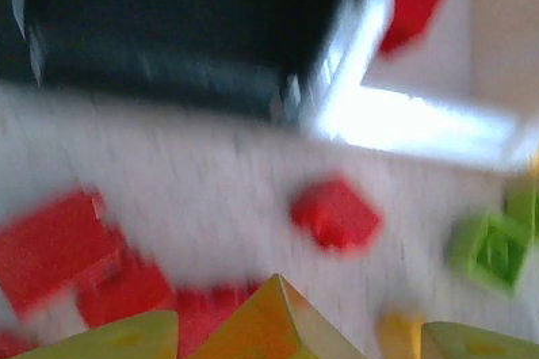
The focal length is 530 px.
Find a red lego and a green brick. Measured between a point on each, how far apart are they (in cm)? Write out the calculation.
Red lego: pixel (331, 210), depth ≈ 22.3 cm
Green brick: pixel (488, 244), depth ≈ 26.3 cm
Offset in the image plane ≈ 8.4 cm
Depth offset = 26.3 - 22.3 = 4.0 cm
Total distance = √(offset in the image plane² + depth offset²) = √(8.4² + 4.0²) = 9.3 cm
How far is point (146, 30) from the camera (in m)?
0.233
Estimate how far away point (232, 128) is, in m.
0.245
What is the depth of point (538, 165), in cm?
26.8
